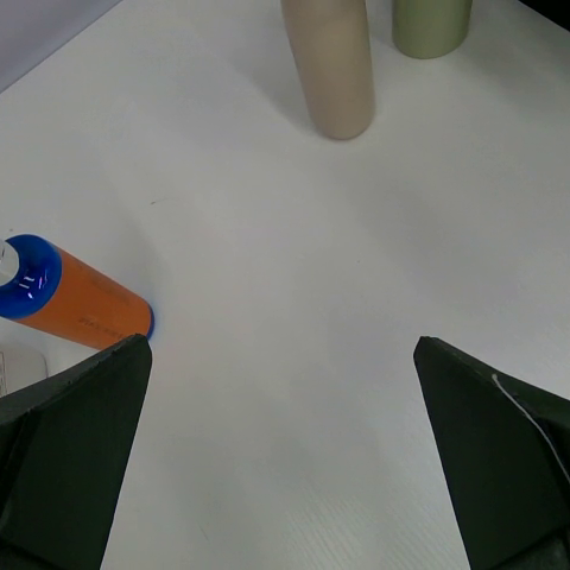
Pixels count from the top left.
Estimate the straight-line distance from the gripper tips to the tan bottle at (328, 30). Report lengths in cm. A rough figure will do. Reply in plain English. Answer: The tan bottle at (328, 30) is 26 centimeters away.
How far is the orange blue-capped bottle at (35, 284) from where the fingertips are, in cm? A rough figure will do. Reply in plain English. Answer: Close to 21 centimeters.
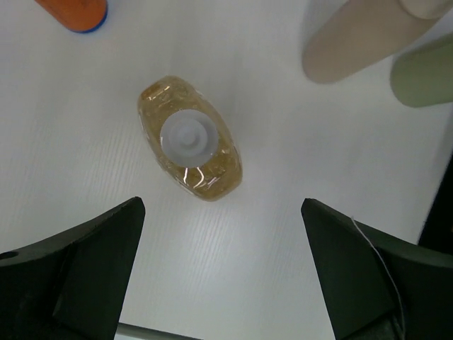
Estimate the straight-line distance from the gripper tips to the orange bottle at (81, 15). Report lengths in cm. A rough figure will do. Reply in plain English. Answer: The orange bottle at (81, 15) is 24 centimeters away.
How far is the tan bottle at (189, 137) from where the fingertips are, in cm? A rough figure will do. Reply in plain English. Answer: Close to 4 centimeters.
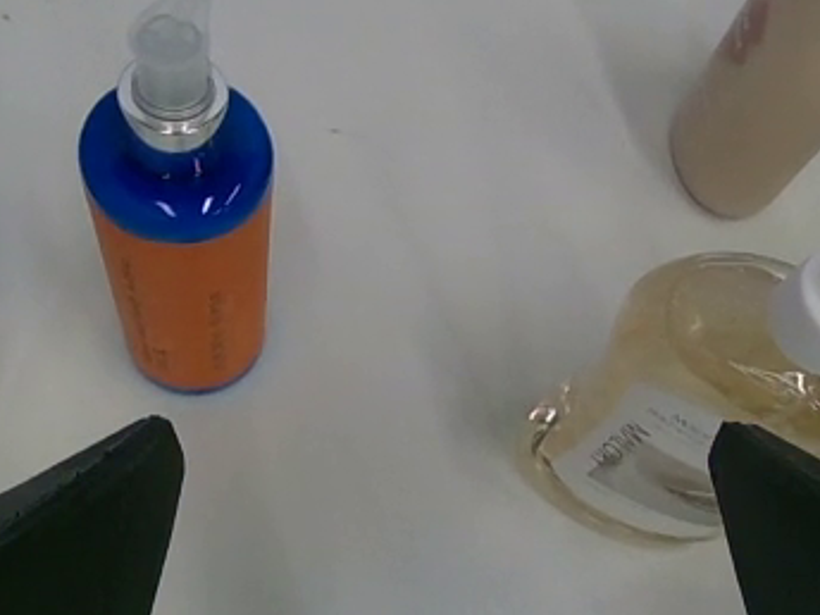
Estimate the straight-line distance from the gripper tips to the orange blue-capped bottle at (175, 151). Report lengths in cm. A rough figure will do. Reply in plain English. Answer: The orange blue-capped bottle at (175, 151) is 14 centimeters away.
